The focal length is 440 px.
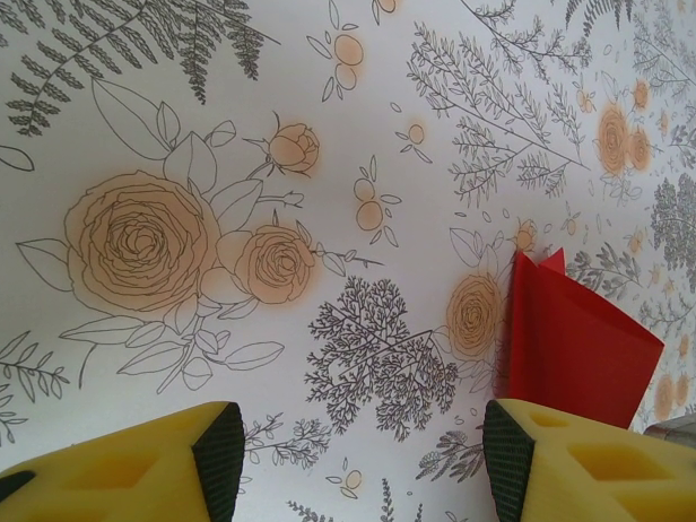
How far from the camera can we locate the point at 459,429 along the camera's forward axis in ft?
0.676

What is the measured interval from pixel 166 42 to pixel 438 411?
17.5cm

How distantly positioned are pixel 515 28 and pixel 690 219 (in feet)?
0.910

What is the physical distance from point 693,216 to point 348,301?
0.375 m

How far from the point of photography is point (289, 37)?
5.81 inches

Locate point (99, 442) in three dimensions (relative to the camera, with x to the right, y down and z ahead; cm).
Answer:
(-4.1, 3.0, 7.3)

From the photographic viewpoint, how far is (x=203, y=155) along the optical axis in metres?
0.133

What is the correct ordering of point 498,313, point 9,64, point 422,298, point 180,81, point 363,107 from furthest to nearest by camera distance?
1. point 498,313
2. point 422,298
3. point 363,107
4. point 180,81
5. point 9,64

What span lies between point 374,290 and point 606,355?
12.0 centimetres

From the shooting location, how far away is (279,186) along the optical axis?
0.484 ft

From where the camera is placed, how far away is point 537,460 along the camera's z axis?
0.220 ft

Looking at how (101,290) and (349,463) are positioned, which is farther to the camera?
(349,463)

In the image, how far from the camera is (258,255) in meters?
0.144

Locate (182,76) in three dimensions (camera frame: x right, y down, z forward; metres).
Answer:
(-0.048, -0.054, 0.128)

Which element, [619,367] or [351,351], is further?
[619,367]

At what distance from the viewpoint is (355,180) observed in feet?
0.544

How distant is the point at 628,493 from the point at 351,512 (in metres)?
0.137

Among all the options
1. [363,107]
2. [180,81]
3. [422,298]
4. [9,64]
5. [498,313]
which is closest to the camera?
[9,64]

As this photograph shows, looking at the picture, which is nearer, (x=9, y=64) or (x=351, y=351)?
(x=9, y=64)

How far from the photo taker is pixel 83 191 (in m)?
0.115

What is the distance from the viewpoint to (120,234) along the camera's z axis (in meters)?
0.121

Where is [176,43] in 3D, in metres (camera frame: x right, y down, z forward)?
(-0.050, -0.063, 0.127)

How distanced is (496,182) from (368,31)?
95 mm
